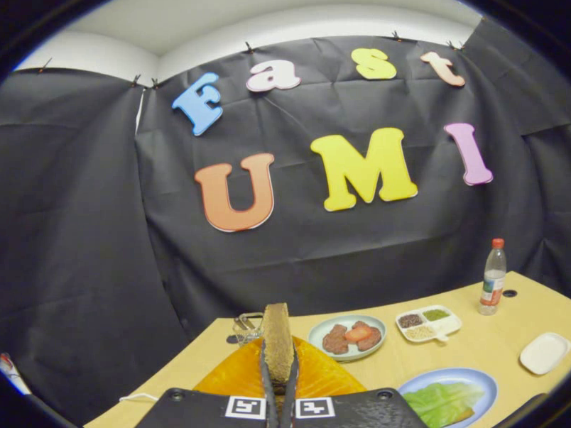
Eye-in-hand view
Q: Is a pale plate visible? Return a boolean.
A: true
Q: Between the spot at pixel (307, 366) and the spot at pixel (199, 165), which is at greater depth? Answer in a sentence.
A: Of the spot at pixel (307, 366) and the spot at pixel (199, 165), the more distant from the viewpoint is the spot at pixel (199, 165).
Q: Could you estimate how far the spot at pixel (427, 228) is from the camera? Answer in a sentence.
A: In this image, the depth of the spot at pixel (427, 228) is roughly 73.6 centimeters.
